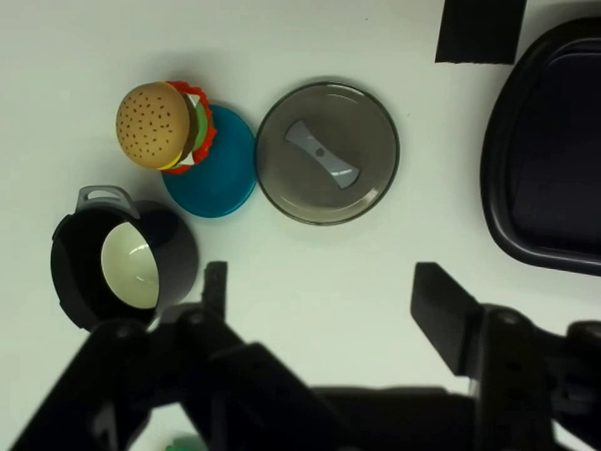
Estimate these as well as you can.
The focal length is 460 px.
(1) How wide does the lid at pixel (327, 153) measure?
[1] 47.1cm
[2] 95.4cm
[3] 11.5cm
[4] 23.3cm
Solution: 3
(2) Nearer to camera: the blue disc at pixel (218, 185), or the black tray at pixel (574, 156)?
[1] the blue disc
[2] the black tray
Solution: 2
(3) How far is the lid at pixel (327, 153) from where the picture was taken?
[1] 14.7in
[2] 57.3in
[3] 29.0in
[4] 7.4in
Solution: 1
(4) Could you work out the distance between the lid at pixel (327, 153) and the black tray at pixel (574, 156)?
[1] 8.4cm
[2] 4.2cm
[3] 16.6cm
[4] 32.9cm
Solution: 3
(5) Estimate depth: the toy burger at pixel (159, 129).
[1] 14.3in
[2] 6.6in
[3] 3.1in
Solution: 1
